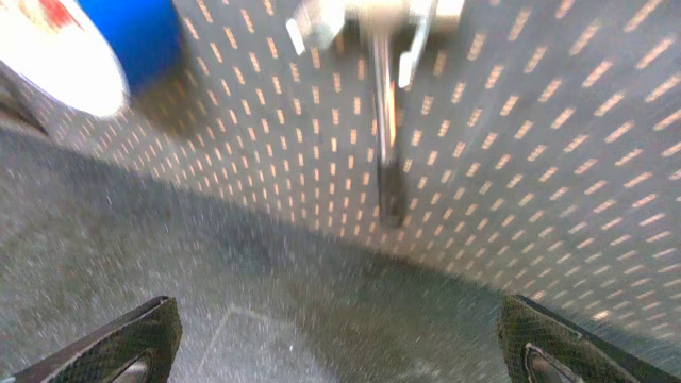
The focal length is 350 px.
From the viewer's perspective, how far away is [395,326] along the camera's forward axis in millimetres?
302

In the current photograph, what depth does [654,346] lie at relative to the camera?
29.2cm

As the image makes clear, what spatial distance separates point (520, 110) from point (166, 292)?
1.038 ft

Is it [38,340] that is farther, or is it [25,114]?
[25,114]

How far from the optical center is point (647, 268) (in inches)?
9.08

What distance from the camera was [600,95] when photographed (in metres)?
0.15

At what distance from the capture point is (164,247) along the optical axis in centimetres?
34.0

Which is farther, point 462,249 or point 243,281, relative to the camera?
point 243,281

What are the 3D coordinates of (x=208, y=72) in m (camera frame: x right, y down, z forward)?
(-0.086, -0.080, 0.228)

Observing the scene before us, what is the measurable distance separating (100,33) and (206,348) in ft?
0.80

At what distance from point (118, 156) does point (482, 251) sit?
37.3 cm

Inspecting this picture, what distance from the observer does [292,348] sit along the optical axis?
0.963 ft

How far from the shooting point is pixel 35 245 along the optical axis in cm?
34.1

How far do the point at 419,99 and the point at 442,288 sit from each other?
0.20m

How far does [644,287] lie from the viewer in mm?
247

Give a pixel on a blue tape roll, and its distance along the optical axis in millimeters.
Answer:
(143, 38), 182 millimeters

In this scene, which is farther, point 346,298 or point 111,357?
point 346,298

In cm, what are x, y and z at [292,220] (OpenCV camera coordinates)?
(-4.6, 2.6, 34.9)
